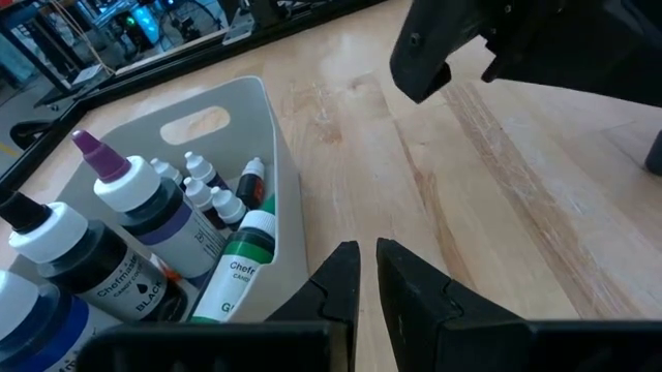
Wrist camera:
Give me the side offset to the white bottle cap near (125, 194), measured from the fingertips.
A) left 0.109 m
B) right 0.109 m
A
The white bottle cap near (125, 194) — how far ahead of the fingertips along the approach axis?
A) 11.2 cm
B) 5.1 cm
B
